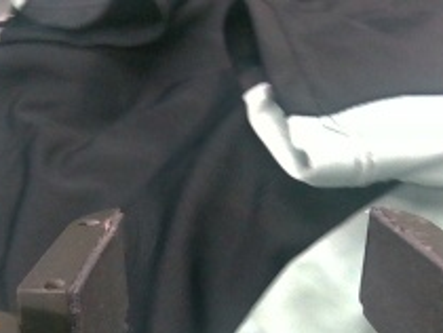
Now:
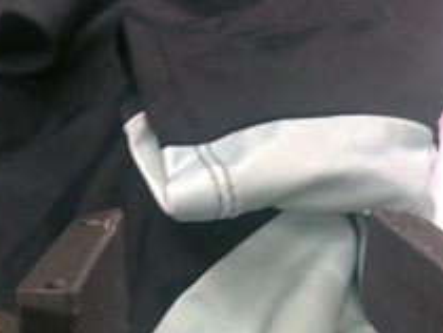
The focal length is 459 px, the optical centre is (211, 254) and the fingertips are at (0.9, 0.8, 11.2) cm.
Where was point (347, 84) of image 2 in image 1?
out of view
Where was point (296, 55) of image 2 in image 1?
[414, 36]
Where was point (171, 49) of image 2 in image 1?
[291, 25]
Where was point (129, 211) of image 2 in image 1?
[243, 179]
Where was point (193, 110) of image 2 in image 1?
[316, 83]
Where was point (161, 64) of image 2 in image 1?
[282, 38]
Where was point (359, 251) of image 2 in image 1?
out of view
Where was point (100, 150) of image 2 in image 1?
[208, 121]
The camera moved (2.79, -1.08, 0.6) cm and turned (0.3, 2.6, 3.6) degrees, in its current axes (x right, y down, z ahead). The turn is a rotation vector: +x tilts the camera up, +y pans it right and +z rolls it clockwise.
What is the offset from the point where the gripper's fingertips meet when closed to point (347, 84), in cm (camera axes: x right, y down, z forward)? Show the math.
Match in image 1: out of view, so can't triangulate
Estimated depth ≈ 14.2 cm
Right of the camera = (x − centre x) × depth ÷ focal length = (347 − 211) × 14.2 ÷ 459 = 4.2 cm
Down from the camera = (y − centre y) × depth ÷ focal length = (84 − 254) × 14.2 ÷ 459 = -5.3 cm
From the fingertips = (right, down, depth) − fingertips = (4.2, -5.3, 14.2) − (0.9, 0.8, 11.2) = (3.3, -6.1, 3.0) cm
Is that point where the fingertips would close? no
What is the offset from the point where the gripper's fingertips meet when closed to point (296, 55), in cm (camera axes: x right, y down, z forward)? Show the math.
Match in image 1: (414, 36)
Lens distortion: small
With the camera's turn undone = (414, 36) rotated by (-0.3, -2.6, -3.6) degrees = (376, 31)
Parallax in x = 376 − 296 = 80 px
Pixels from centre = 376 − 211 = 165 px
Depth = (focal length × move right − pixels from centre × move ahead) ÷ parallax = (459 × 2.79 − 165 × 0.6) ÷ 80 = (1280.61 − 99) ÷ 80 = 1181.61 ÷ 80 = 14.8 cm
Right of the camera = (x − centre x) × depth ÷ focal length = (296 − 211) × 14.8 ÷ 459 = 2.7 cm
Down from the camera = (y − centre y) × depth ÷ focal length = (55 − 254) × 14.8 ÷ 459 = -6.4 cm
From the fingertips = (right, down, depth) − fingertips = (2.7, -6.4, 14.8) − (0.9, 0.8, 11.2) = (1.8, -7.2, 3.6) cm
Is that point where the fingertips would close? no
